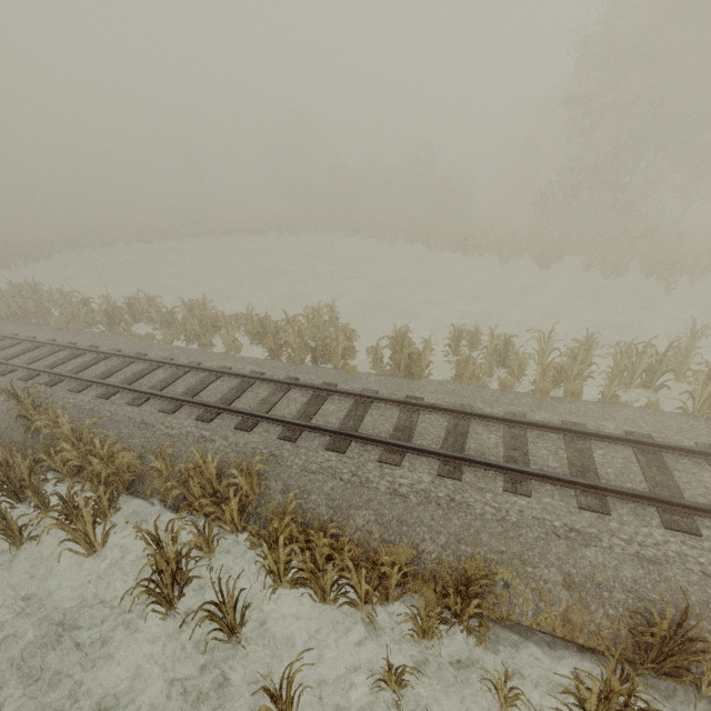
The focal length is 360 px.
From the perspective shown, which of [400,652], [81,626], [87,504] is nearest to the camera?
[400,652]

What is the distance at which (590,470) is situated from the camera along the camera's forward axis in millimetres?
6859

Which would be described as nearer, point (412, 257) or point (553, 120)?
point (412, 257)

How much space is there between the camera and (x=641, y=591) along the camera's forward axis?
5141mm

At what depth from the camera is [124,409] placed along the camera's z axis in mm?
9711

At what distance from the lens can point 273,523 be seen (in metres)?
5.33

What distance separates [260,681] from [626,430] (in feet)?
27.4

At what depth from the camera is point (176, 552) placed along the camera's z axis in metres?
6.01

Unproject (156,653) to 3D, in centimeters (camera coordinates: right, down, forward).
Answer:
(-314, 469, 559)

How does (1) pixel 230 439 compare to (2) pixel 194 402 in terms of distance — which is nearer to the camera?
(1) pixel 230 439

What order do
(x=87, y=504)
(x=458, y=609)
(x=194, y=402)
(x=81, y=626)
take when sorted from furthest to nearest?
1. (x=194, y=402)
2. (x=87, y=504)
3. (x=81, y=626)
4. (x=458, y=609)

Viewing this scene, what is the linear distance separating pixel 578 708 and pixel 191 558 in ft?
18.7

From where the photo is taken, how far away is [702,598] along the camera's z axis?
5.02 m

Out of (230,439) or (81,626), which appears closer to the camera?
(81,626)

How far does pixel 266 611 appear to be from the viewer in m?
6.05

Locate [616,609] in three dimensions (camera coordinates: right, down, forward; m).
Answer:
(3.61, 3.52, 4.93)

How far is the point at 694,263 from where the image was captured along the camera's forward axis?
56.4 feet

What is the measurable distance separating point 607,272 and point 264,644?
72.2 ft

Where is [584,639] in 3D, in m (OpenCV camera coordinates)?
(3.26, 4.03, 5.05)

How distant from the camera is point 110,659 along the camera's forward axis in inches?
219
